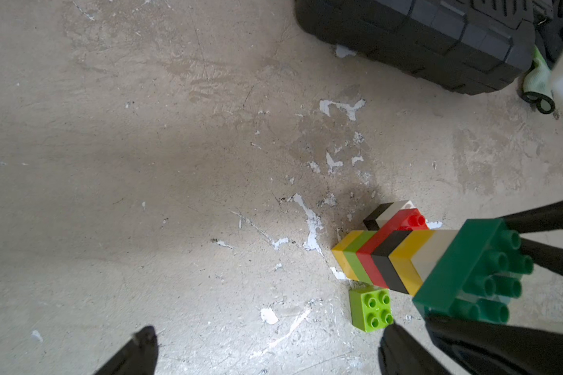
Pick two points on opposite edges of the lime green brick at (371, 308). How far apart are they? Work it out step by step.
Real size ≈ 3.7 cm
Edge pixels: (351, 311), (390, 306)
Size in the image = √((390 - 351)² + (311 - 306)²) = 39 px
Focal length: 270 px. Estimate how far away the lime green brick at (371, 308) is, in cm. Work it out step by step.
Depth = focal length · real size / size in the image = 270 · 3.7 / 39 = 25.6 cm
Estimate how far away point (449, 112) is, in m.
0.35
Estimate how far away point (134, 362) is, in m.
0.08
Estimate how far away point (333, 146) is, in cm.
28.1
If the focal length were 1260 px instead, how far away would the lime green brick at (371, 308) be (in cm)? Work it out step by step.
Depth = focal length · real size / size in the image = 1260 · 3.7 / 39 = 119.5 cm
